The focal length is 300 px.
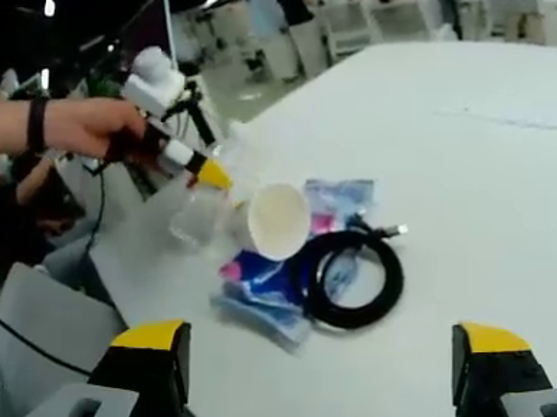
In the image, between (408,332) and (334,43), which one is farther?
(334,43)

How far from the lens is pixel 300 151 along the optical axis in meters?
0.53

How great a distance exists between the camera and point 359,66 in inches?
33.39

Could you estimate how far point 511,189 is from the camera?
286mm

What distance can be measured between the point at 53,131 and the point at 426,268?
413mm

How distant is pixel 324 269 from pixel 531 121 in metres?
0.42

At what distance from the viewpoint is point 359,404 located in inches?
7.65

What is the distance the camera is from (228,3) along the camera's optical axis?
4.13 meters

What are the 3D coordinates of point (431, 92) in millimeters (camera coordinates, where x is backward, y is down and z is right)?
(-548, -241, 317)

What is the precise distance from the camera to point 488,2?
1825 mm

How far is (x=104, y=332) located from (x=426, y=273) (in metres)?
0.39

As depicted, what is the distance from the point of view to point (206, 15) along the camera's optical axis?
4205mm

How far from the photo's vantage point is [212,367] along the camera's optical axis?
26.5 centimetres

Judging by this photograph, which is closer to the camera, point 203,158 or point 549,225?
point 549,225

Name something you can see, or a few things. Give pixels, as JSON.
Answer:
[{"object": "coiled black cable", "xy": [354, 276]}]

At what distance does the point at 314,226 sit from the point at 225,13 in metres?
4.97

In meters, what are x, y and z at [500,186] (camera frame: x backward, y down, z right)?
(-0.296, -0.022, 0.265)

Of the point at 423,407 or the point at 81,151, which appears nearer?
the point at 423,407
